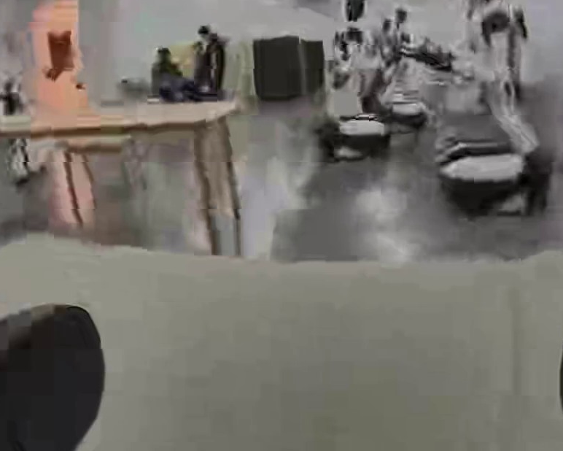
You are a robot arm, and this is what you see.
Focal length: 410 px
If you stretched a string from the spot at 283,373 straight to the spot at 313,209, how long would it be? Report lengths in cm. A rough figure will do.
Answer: 211
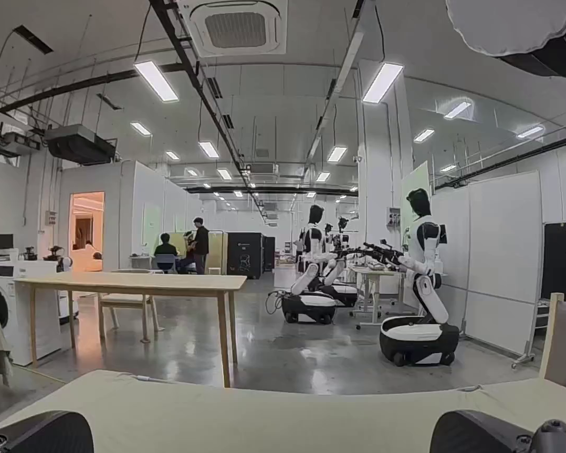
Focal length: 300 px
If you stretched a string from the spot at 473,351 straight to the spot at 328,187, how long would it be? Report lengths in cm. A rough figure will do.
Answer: 680
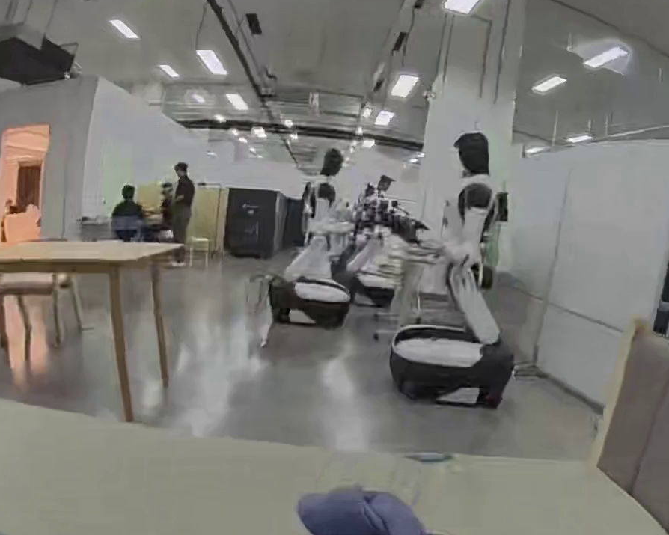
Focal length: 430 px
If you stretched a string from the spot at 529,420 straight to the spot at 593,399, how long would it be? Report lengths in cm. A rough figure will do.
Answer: 60
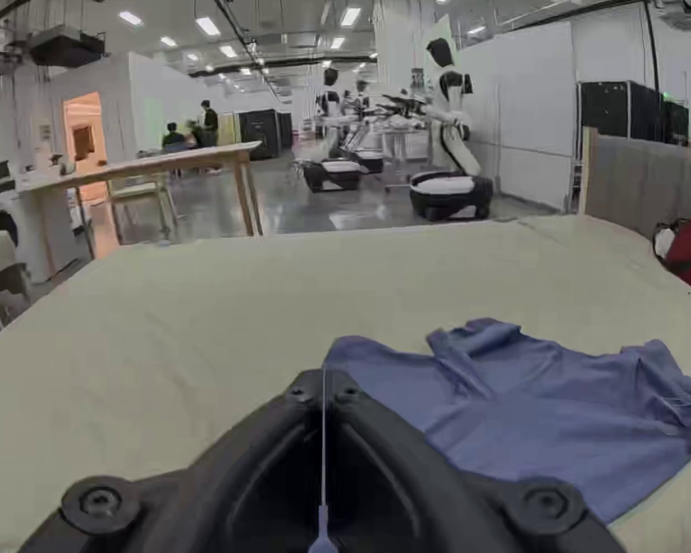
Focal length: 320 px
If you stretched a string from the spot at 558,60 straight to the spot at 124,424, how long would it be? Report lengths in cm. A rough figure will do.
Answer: 337
